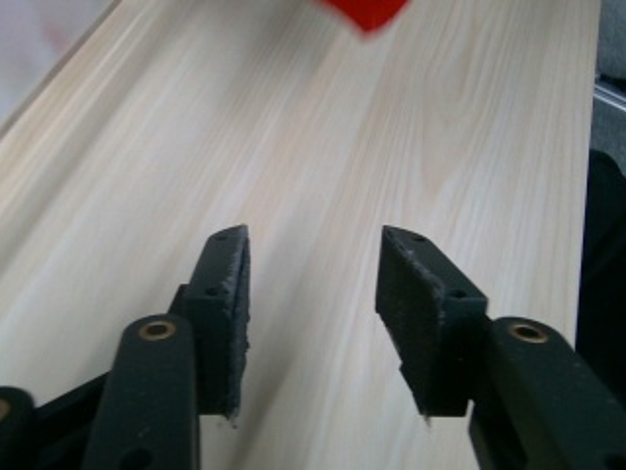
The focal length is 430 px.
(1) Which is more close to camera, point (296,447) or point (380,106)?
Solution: The closer one is point (296,447).
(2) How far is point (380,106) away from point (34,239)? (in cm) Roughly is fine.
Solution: It's about 15 cm.
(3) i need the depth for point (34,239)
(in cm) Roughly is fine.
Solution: Around 14 cm.
